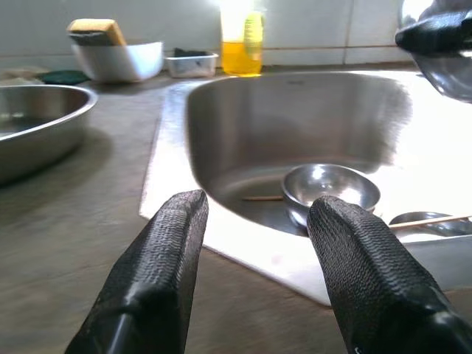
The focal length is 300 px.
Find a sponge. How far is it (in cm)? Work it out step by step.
Location: (98, 32)
Endpoints: (68, 32), (121, 32)
Size in pixels = 121 - 68 = 53 px
Physical size ≈ 7.4 cm
Distance from the camera = focal length × physical size / size in pixels = 300 × 7.4 / 53 = 41.9 cm
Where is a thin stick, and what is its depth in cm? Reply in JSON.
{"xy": [425, 222], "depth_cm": 42.5}
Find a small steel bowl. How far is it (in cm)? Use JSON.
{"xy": [331, 188], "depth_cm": 48.3}
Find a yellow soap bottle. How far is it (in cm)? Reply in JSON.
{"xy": [242, 40], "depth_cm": 48.5}
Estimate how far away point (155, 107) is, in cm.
34.4
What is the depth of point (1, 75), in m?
0.469
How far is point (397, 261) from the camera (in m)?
0.063
